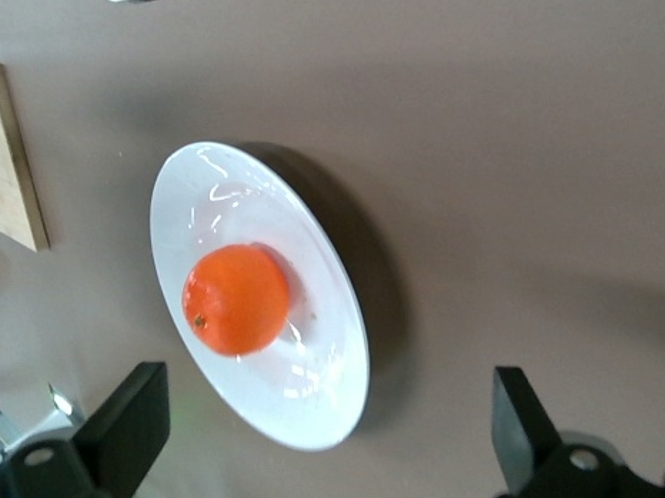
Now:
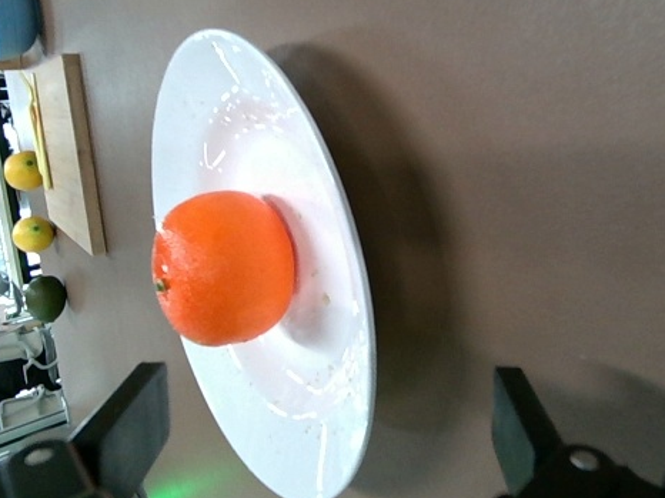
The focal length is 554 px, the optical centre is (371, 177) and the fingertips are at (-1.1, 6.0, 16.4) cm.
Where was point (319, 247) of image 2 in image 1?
[307, 282]
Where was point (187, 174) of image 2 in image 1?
[184, 227]
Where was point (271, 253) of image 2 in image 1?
[274, 289]
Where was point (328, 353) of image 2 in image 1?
[320, 352]
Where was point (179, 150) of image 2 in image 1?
[176, 212]
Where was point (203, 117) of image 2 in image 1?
[198, 193]
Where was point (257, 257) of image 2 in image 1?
[266, 294]
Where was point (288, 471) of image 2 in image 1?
[292, 430]
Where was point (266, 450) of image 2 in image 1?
[271, 417]
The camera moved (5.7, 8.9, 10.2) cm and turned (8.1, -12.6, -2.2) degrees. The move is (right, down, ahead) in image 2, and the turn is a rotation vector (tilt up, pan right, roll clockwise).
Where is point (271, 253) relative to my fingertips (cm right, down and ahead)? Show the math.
Same point in image 1: (274, 289)
Lens distortion: small
With the camera's turn undone = (274, 289) rotated by (-8.1, 12.6, 2.2) degrees = (390, 370)
Shift in x = 390 - 271 = 119 px
Pixels from centre = 390 - 371 = 19 px
Depth = (focal length * move right - pixels from centre * move ahead) / shift = (554 * 5.7 - 19 * 10.2) / 119 = (3157.8 - 193.8) / 119 = 2964 / 119 = 24.9 cm
Right of the camera = (x - centre x) * depth / focal length = (271 - 371) * 24.9 / 554 = -4.5 cm
Down from the camera = (y - centre y) * depth / focal length = (253 - 177) * 24.9 / 554 = 3.4 cm
Offset = (right, down, depth) - fingertips = (-4.5, 3.4, 24.9) - (-1.1, 6.0, 16.4) = (-3.4, -2.6, 8.5) cm
Between the fingers? no
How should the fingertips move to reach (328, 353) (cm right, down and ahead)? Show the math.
Same point in image 1: (320, 352)
Lens distortion: small
With the camera's turn undone = (320, 352) rotated by (-8.1, 12.6, 2.2) degrees = (434, 444)
Shift in x = 434 - 328 = 106 px
Pixels from centre = 434 - 371 = 63 px
Depth = (focal length * move right - pixels from centre * move ahead) / shift = (554 * 5.7 - 63 * 10.2) / 106 = (3157.8 - 642.6) / 106 = 2515.2 / 106 = 23.7 cm
Right of the camera = (x - centre x) * depth / focal length = (328 - 371) * 23.7 / 554 = -1.8 cm
Down from the camera = (y - centre y) * depth / focal length = (353 - 177) * 23.7 / 554 = 7.5 cm
Offset = (right, down, depth) - fingertips = (-1.8, 7.5, 23.7) - (-1.1, 6.0, 16.4) = (-0.7, 1.5, 7.3) cm
Between the fingers? no
